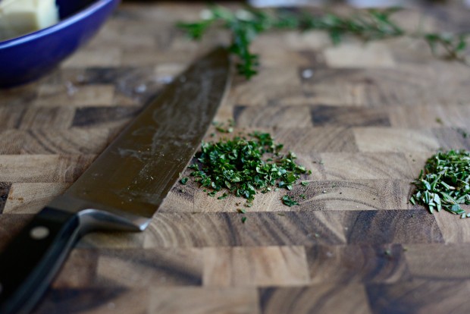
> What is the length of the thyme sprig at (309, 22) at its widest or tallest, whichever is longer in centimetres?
22.0 cm.
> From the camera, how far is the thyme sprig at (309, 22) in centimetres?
56.4 cm.
